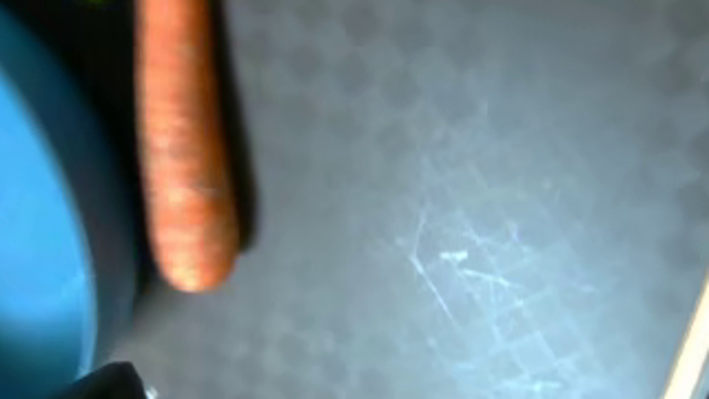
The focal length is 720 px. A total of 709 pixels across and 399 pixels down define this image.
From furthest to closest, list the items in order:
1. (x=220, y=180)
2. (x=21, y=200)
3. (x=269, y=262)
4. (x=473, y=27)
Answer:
(x=21, y=200)
(x=269, y=262)
(x=220, y=180)
(x=473, y=27)

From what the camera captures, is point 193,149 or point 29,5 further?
point 29,5

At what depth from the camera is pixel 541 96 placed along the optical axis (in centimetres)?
21.2

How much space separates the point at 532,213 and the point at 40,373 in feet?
0.762

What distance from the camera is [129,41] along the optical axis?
269mm

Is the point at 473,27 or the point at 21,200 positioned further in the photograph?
the point at 21,200

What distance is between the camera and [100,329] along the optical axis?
0.880 ft

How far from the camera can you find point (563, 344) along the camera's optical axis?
240mm

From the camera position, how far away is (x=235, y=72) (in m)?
0.255

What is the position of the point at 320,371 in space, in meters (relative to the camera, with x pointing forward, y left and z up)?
(0.289, 0.012, -0.066)

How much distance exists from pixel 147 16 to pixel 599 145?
149 mm

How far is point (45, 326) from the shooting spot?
0.341 metres

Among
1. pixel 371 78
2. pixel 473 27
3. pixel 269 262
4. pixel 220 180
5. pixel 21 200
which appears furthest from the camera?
pixel 21 200

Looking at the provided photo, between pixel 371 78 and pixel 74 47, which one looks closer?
pixel 371 78

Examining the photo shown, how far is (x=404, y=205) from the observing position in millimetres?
247

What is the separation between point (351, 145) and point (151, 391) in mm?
157

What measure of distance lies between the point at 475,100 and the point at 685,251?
0.081 m

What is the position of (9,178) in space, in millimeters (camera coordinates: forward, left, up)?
(319, 137, 9)

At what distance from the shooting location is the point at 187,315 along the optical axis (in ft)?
1.011

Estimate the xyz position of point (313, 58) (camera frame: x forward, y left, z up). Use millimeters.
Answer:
(241, 13, 47)

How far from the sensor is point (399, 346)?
0.269m

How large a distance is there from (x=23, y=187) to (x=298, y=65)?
14.1cm

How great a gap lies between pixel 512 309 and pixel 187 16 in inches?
5.66
